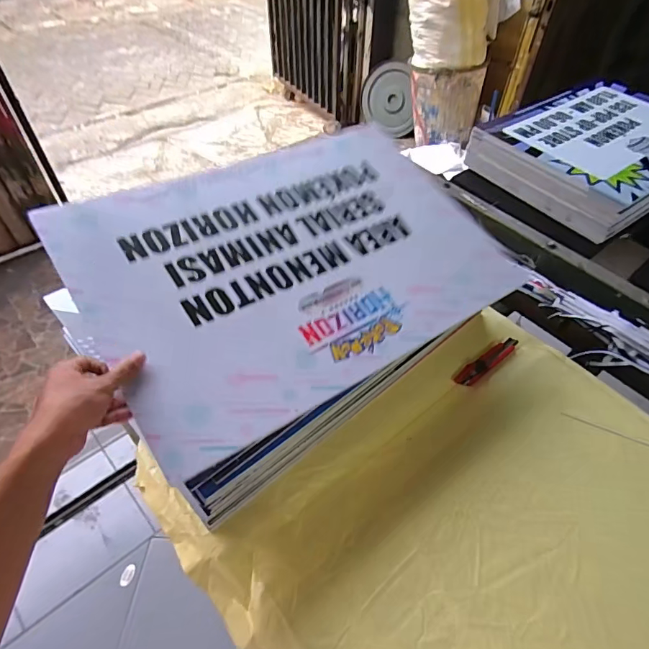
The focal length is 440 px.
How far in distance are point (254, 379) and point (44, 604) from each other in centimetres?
130.6

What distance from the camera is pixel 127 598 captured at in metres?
1.321

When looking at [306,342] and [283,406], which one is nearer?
[283,406]

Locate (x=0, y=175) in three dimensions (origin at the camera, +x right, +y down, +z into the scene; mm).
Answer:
(-1600, -730, 2368)

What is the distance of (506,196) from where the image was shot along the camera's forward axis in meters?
1.078

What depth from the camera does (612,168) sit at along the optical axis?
984 millimetres

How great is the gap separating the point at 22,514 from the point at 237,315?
304mm

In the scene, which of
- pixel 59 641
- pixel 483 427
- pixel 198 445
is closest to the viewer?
pixel 198 445

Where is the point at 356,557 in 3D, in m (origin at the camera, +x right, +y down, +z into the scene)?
(0.041, 0.294, 0.541)

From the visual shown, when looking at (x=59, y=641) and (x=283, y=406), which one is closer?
(x=283, y=406)

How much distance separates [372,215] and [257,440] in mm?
407

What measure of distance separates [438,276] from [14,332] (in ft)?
7.195

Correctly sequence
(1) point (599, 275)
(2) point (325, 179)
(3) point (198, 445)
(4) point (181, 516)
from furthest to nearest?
(1) point (599, 275)
(2) point (325, 179)
(4) point (181, 516)
(3) point (198, 445)

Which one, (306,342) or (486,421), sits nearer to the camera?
(306,342)

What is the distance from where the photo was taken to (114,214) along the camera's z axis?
0.639m

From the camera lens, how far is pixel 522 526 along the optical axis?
55.3cm

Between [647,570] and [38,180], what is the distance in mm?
2934

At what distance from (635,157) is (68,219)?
45.99 inches

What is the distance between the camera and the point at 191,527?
0.563 m

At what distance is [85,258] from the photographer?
586 millimetres

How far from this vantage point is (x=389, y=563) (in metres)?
0.533

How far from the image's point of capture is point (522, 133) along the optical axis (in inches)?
42.63

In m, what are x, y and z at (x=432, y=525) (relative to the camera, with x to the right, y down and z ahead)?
(0.144, 0.268, 0.566)
